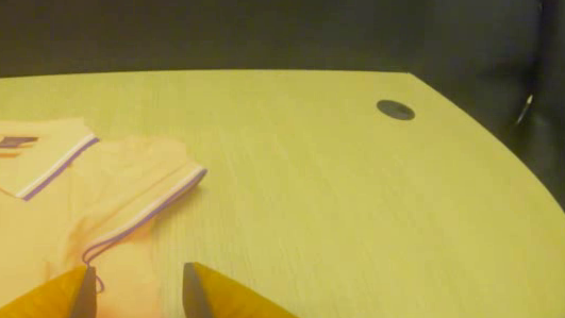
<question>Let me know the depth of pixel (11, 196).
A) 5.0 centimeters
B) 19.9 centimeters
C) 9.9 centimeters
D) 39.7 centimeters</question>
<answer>B</answer>
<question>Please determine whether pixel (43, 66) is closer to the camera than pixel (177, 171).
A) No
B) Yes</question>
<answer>A</answer>
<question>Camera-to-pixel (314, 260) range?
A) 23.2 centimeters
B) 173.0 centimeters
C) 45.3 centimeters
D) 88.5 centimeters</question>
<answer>A</answer>
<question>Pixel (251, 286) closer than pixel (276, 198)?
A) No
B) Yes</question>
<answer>B</answer>
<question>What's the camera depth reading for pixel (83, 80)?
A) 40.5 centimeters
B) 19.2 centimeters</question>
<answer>A</answer>
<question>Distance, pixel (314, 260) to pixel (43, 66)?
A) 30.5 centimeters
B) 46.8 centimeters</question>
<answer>B</answer>
